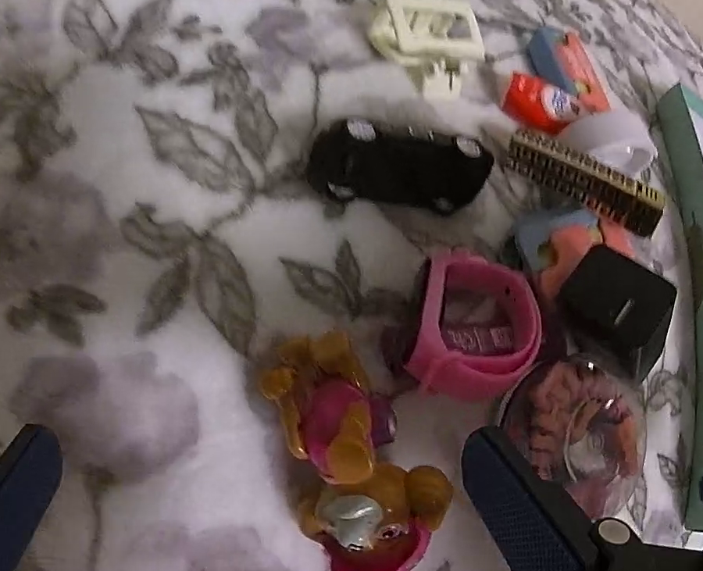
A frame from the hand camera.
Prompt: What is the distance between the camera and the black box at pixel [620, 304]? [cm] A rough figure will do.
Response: about 16 centimetres

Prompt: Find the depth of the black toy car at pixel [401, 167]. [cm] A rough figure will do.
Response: about 17 centimetres

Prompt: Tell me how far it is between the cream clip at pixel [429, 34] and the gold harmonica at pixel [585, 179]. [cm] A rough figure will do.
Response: about 10 centimetres

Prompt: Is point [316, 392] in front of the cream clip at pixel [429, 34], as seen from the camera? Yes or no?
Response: yes

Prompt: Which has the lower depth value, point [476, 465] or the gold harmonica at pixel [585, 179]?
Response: point [476, 465]

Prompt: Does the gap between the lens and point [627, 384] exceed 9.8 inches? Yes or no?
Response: no

